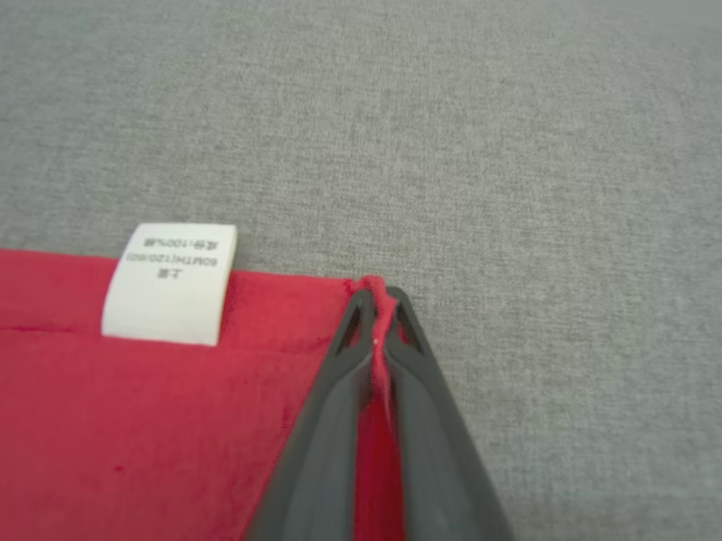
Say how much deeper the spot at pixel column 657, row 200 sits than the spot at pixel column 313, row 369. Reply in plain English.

It's 1.3 in farther away.

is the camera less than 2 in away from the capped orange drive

I'd need a view that shows the capped orange drive, and this one doesn't.

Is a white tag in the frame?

yes

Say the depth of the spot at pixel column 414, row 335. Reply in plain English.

Somewhere near 3.3 in.

